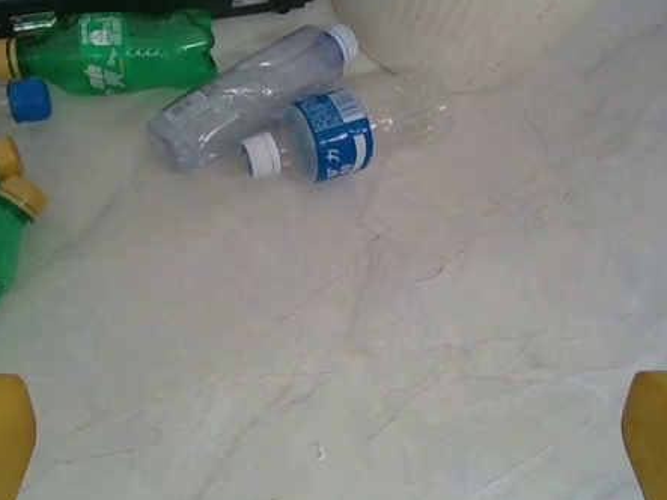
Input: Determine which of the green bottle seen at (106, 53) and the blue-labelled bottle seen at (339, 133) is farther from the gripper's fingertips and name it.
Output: green bottle
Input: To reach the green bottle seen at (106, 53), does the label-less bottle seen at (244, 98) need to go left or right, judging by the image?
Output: left
